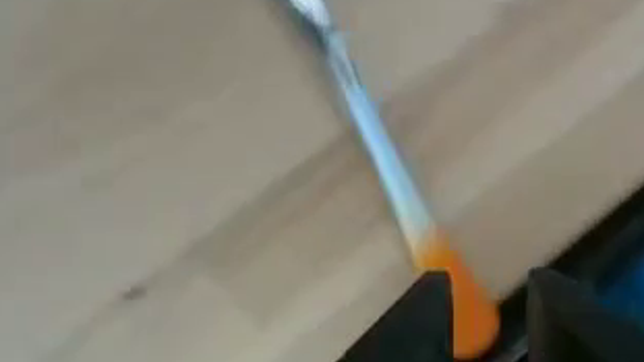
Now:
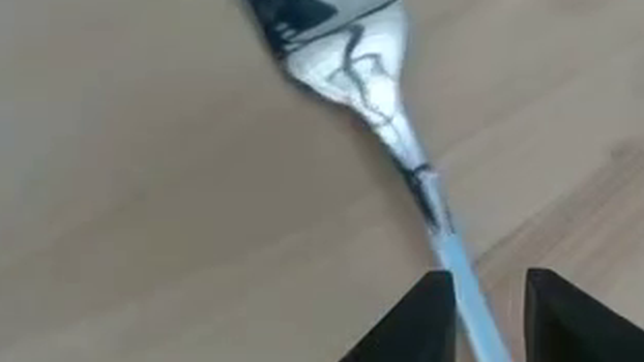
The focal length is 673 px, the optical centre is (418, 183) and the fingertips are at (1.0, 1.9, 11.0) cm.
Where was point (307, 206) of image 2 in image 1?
[232, 68]
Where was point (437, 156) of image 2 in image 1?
[344, 21]
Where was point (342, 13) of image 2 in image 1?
out of view
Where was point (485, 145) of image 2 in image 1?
[386, 9]
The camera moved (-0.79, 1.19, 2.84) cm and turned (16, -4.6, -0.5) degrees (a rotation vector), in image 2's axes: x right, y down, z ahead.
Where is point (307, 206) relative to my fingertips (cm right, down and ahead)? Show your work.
Match in image 1: (232, 68)
Lens distortion: small
Without the rotation = (232, 68) rotated by (-16, 4.6, 0.5) degrees = (291, 256)
Shift in y = 256 - 206 = 50 px
Pixels from centre = 256 - 183 = 73 px
Depth = (focal length × move down - pixels from centre × move ahead) / shift = (673 × 1.19 - 73 × 2.84) / 50 = (800.87 - 207.32) / 50 = 593.55 / 50 = 11.9 cm
Right of the camera = (x - centre x) × depth / focal length = (307 - 418) × 11.9 / 673 = -2.0 cm
Down from the camera = (y - centre y) × depth / focal length = (206 - 183) × 11.9 / 673 = 0.4 cm
Offset = (right, down, depth) - fingertips = (-2.0, 0.4, 11.9) - (1.0, 1.9, 11.0) = (-3.0, -1.5, 0.9) cm
Is that point where the fingertips would close? maybe
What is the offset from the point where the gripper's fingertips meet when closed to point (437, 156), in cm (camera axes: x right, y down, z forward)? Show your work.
Match in image 1: (344, 21)
Lens distortion: small
Without the rotation = (344, 21) rotated by (-16, 4.6, 0.5) degrees = (400, 212)
Shift in y = 212 - 156 = 56 px
Pixels from centre = 212 - 183 = 29 px
Depth = (focal length × move down - pixels from centre × move ahead) / shift = (673 × 1.19 - 29 × 2.84) / 56 = (800.87 - 82.36) / 56 = 718.51 / 56 = 12.8 cm
Right of the camera = (x - centre x) × depth / focal length = (437 - 418) × 12.8 / 673 = 0.4 cm
Down from the camera = (y - centre y) × depth / focal length = (156 - 183) × 12.8 / 673 = -0.5 cm
Offset = (right, down, depth) - fingertips = (0.4, -0.5, 12.8) - (1.0, 1.9, 11.0) = (-0.6, -2.4, 1.8) cm
Is that point where the fingertips would close? no
